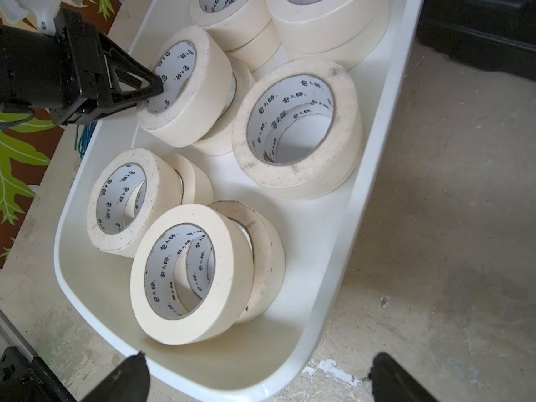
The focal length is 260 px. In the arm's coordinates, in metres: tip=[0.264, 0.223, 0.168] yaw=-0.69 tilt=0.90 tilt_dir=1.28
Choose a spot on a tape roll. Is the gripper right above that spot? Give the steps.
Tape roll: at (178, 115)
Going straight down, the gripper lands at: (307, 351)
Gap right in the picture ~ -0.121 m
Gap up in the picture ~ 0.201 m
Picture right, in the arm's axes = (cos(yaw), sin(yaw)) = (cos(-0.69), sin(-0.69)) = (0.771, -0.637)
Picture up, in the arm's axes = (-sin(yaw), cos(yaw)) = (0.637, 0.771)
Move = gap right * picture right + gap up * picture up = -0.121 * (0.771, -0.637) + 0.201 * (0.637, 0.771) = (0.035, 0.232) m
New position = tip + move = (0.264, 0.223) + (0.035, 0.232) = (0.299, 0.455) m
Length of the move = sqrt(0.035**2 + 0.232**2) = 0.235 m
Lined up (within 0.02 m)? 0.235 >= 0.02, so no
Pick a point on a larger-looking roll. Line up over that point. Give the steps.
Larger-looking roll: at (232, 14)
Going straight down, the gripper lands at: (307, 351)
Gap right in the picture ~ -0.069 m
Gap up in the picture ~ 0.319 m
Picture right, in the arm's axes = (cos(yaw), sin(yaw)) = (cos(-0.69), sin(-0.69)) = (0.771, -0.637)
Picture up, in the arm's axes = (-sin(yaw), cos(yaw)) = (0.637, 0.771)
Move = gap right * picture right + gap up * picture up = -0.069 * (0.771, -0.637) + 0.319 * (0.637, 0.771) = (0.150, 0.290) m
New position = tip + move = (0.264, 0.223) + (0.150, 0.290) = (0.414, 0.513) m
Length of the move = sqrt(0.150**2 + 0.290**2) = 0.326 m
Lined up already (within 0.02 m)? 0.326 >= 0.02, so no
